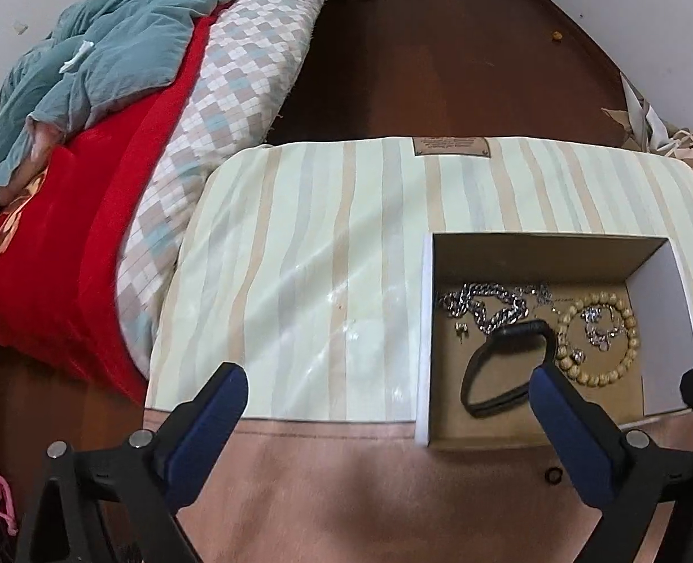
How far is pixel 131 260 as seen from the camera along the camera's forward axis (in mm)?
288

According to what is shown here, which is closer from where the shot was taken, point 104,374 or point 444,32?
point 104,374

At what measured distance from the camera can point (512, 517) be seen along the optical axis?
17.3cm

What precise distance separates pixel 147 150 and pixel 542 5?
2.061 metres

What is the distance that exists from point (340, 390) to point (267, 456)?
75 mm

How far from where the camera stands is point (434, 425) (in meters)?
0.212

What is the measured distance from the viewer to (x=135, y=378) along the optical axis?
12.29 inches

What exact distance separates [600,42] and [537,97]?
537mm

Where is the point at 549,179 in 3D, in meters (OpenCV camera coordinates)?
(0.186, -0.094, 0.269)

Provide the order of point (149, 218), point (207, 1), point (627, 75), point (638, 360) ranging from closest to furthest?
1. point (638, 360)
2. point (149, 218)
3. point (207, 1)
4. point (627, 75)

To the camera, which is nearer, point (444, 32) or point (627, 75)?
point (627, 75)

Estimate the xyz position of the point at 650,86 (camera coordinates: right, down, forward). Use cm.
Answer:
(100.1, -65.4, 67.1)

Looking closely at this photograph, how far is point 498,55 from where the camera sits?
1.049 m

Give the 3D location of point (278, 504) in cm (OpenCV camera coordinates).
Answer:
(-5.3, 15.9, 20.8)

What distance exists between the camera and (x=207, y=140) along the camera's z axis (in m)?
0.371

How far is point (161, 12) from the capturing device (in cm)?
40.9

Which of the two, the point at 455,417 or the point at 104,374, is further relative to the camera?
the point at 104,374

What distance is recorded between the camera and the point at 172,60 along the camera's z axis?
40.2 centimetres

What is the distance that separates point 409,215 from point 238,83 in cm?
34.3

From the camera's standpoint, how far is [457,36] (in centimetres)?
114.4

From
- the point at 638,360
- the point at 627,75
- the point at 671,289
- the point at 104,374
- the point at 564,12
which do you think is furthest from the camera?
the point at 564,12

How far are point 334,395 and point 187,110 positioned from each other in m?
0.403

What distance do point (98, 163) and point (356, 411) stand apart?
0.420 metres
